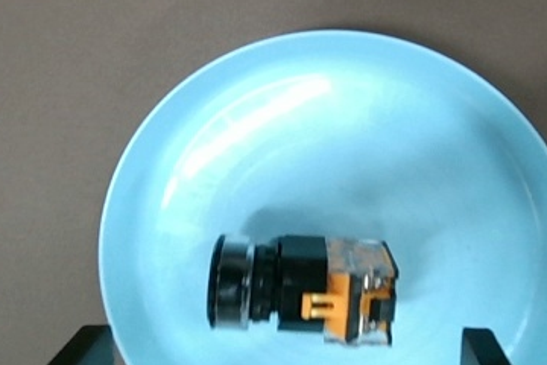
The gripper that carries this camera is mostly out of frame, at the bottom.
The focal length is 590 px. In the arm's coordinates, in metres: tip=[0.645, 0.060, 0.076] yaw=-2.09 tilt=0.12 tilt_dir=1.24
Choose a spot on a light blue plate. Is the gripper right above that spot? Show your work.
Light blue plate: pixel (351, 134)
Spot straight below the gripper: (307, 305)
Error right in the image ≈ 0.014 m
Error up in the image ≈ 0.055 m
Image right, in the arm's axes = (cos(yaw), sin(yaw)) = (cos(-2.09), sin(-2.09)) = (-0.496, -0.868)
Image up, in the arm's axes = (-sin(yaw), cos(yaw)) = (0.868, -0.496)
Move = error right × image right + error up × image up = 0.014 × (-0.496, -0.868) + 0.055 × (0.868, -0.496) = (0.041, -0.039) m
Goal = tip + move = (0.645, 0.060) + (0.041, -0.039) = (0.686, 0.021) m
Distance to move = √(0.041² + (-0.039)²) = 0.057 m
Lined up (within 0.02 m)? 0.057 ≥ 0.02, so no
